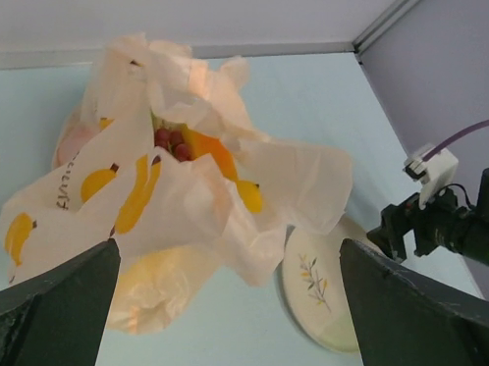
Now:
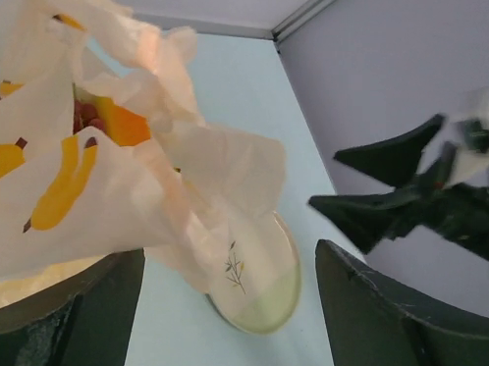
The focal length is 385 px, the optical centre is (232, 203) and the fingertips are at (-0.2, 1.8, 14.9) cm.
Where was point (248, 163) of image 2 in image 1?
[316, 174]
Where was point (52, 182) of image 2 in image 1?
[129, 194]
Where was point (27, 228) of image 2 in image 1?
[113, 232]
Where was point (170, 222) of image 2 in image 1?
[217, 222]
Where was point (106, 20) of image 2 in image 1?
[164, 61]
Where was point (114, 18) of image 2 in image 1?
[170, 58]
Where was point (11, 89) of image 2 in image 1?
[106, 124]
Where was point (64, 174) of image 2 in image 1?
[137, 187]
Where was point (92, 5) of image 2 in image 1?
[154, 50]
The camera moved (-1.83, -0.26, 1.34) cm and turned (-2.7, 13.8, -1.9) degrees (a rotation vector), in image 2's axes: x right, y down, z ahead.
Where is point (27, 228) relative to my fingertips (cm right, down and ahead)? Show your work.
Match in image 1: (113, 232)
Lens distortion: small
Without the rotation = (113, 232) rotated by (2.7, -13.8, 1.9) degrees = (1, 210)
Parallax in x = 1 - 27 = -26 px
Pixels from centre = 1 - 232 = -231 px
Depth = (focal length * move right - pixels from centre * move ahead) / parallax = (385 * (-1.83) - (-231) * 1.34) / (-26) = (-704.55 - (-309.54)) / (-26) = -395.01 / (-26) = 15.2 cm
Right of the camera = (x - centre x) * depth / focal length = (27 - 232) * 15.2 / 385 = -8.1 cm
Down from the camera = (y - centre y) * depth / focal length = (228 - 203) * 15.2 / 385 = 1.0 cm
From the fingertips = (right, down, depth) - fingertips = (-8.1, 1.0, 15.2) - (-0.2, 1.8, 14.9) = (-7.9, -0.8, 0.3) cm
Would closing now pinch that exact spot? no
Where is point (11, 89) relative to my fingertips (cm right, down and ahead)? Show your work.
Match in image 1: (106, 124)
Lens distortion: small, but the point shifts too little to triangulate reliably
Depth: about 25.2 cm
Right of the camera = (x - centre x) * depth / focal length = (11 - 232) * 25.2 / 385 = -14.5 cm
Down from the camera = (y - centre y) * depth / focal length = (89 - 203) * 25.2 / 385 = -7.5 cm
From the fingertips = (right, down, depth) - fingertips = (-14.5, -7.5, 25.2) - (-0.2, 1.8, 14.9) = (-14.3, -9.3, 10.3) cm
Would closing now pinch that exact spot? no
